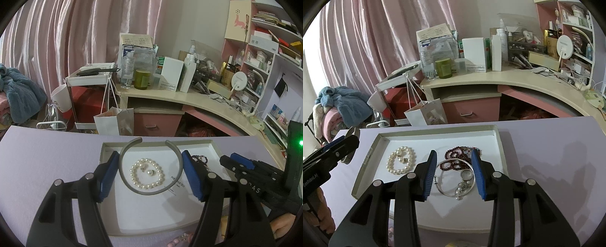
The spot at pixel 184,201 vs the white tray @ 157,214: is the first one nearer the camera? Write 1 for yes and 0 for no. 0
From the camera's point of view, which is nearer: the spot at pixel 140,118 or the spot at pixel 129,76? The nearer one is the spot at pixel 129,76.
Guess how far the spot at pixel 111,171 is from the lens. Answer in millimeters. Approximately 84 millimeters.
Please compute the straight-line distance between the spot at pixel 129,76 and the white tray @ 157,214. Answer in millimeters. approx 559 millimeters
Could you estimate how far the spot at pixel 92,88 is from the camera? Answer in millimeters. That's 611 millimeters.
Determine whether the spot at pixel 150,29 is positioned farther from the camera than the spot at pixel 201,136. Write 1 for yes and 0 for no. 0
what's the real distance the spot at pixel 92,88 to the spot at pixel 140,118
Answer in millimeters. I'd say 340 millimeters.
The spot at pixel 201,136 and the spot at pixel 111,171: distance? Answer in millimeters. Best guess: 957 millimeters.
